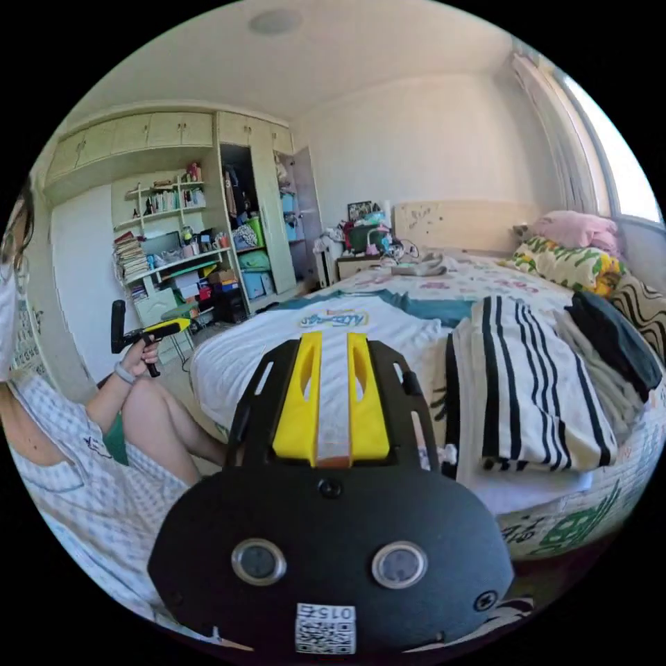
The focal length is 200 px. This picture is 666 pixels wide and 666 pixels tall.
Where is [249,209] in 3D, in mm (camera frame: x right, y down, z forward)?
(-1080, -1672, 2132)

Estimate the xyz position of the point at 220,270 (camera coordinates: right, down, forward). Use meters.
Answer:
(-1.361, -0.817, 2.095)

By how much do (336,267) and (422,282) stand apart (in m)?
1.57

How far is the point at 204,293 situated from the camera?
2102 millimetres

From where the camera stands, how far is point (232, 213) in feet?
6.12

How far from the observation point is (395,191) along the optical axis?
6.238 feet

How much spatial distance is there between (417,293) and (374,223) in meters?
1.69

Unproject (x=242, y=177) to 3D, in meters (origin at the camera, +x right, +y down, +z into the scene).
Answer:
(-1.159, -2.067, 1.892)

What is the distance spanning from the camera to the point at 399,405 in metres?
0.07

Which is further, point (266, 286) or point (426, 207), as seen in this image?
point (266, 286)

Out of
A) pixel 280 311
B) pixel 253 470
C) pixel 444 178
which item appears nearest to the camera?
pixel 253 470

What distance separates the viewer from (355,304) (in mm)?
627

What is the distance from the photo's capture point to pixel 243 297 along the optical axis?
220.8 cm

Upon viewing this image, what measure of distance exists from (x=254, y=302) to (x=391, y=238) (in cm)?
182.2

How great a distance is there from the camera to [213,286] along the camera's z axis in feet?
6.84

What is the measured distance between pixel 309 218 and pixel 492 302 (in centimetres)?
305.2

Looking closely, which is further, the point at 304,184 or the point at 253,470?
the point at 304,184

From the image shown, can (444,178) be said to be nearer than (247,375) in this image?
No

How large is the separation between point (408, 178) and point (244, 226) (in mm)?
2071

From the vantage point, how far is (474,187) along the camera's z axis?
54.75 inches

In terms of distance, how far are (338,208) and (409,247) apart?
50.57 inches

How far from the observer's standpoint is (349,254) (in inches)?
87.39

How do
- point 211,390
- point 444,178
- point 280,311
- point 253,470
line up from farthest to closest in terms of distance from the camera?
point 444,178, point 280,311, point 211,390, point 253,470
